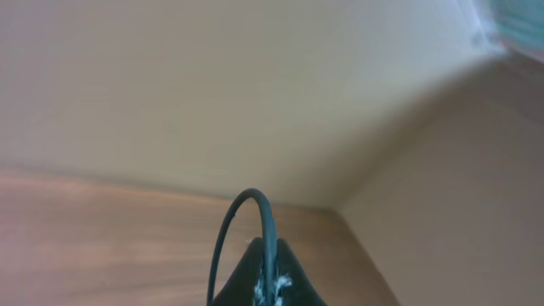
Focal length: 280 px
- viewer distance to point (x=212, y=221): 668 millimeters
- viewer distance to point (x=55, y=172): 518 millimeters
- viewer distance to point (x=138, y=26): 405 millimeters
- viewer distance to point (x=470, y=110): 847 millimeters
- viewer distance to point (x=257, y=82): 540 millimeters
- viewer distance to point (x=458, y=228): 815 millimeters
